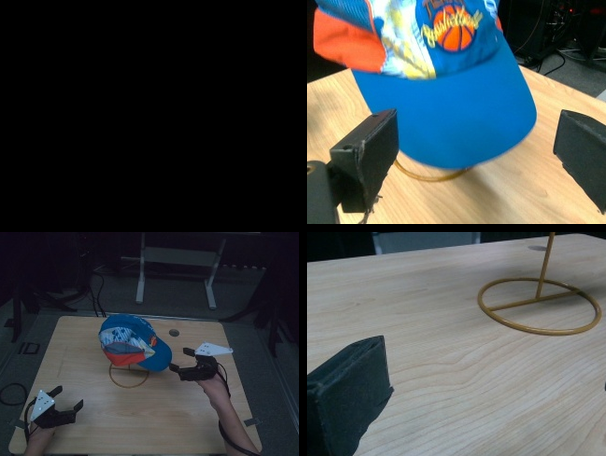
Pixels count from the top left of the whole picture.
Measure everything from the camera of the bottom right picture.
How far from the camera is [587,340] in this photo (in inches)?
9.19

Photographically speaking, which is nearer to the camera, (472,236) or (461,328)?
(461,328)

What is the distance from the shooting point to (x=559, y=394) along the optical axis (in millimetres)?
177

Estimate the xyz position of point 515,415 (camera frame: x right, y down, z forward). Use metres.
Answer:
(0.043, 0.051, 0.164)

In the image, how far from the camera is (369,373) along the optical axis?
0.261 ft

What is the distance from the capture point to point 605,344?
228mm

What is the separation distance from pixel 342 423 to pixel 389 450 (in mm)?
90

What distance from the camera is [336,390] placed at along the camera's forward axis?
0.07 meters

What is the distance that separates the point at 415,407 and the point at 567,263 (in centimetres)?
42.0

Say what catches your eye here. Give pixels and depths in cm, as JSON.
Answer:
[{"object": "thin yellow rod", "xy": [546, 253], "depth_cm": 26.5}, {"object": "pale wooden table", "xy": [436, 371], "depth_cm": 20.1}]

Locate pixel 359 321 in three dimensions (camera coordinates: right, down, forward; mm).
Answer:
(-108, -26, 269)

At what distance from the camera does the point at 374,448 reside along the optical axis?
14.8 cm

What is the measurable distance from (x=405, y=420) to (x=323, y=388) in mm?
110

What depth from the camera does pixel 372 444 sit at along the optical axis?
5.89 inches

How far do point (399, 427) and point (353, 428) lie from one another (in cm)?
9.2

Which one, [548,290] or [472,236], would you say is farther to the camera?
[472,236]

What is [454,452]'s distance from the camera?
0.471 feet

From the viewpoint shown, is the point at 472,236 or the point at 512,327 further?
the point at 472,236
